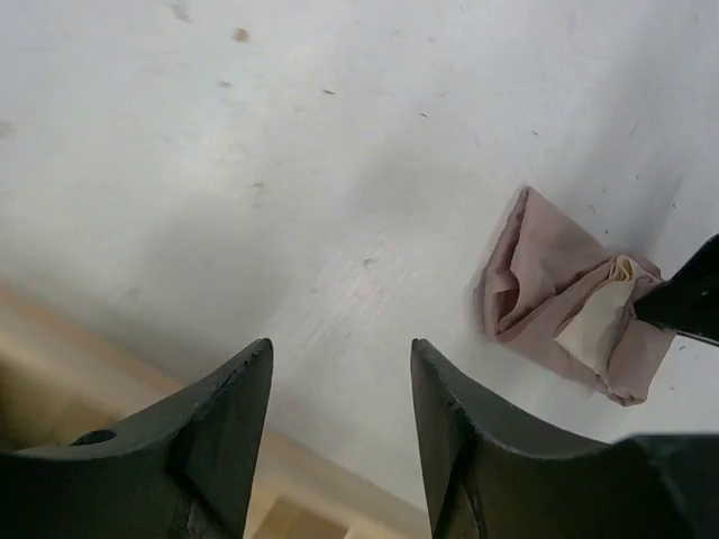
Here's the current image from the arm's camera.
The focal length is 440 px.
<question>distance camera the pink cloth at (547, 263)
A rough figure will do.</question>
<answer>27cm</answer>
<question>Should the end effector go left or right so it's aligned with the pink cloth at (547, 263)?</question>
<answer>right</answer>
